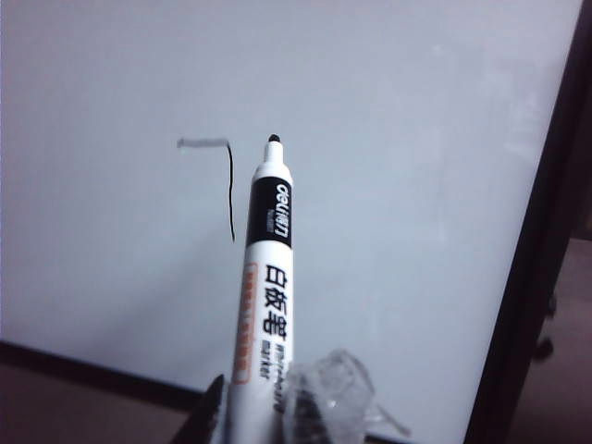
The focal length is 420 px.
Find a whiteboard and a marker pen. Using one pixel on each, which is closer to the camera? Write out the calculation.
Whiteboard: at (398, 185), depth ≈ 40.8 cm
Marker pen: at (264, 288), depth ≈ 11.0 cm
Comparison: 11.0 < 40.8
Closer to the camera: marker pen
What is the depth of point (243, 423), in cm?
8.5
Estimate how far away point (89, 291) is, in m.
0.56
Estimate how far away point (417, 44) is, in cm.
36.2
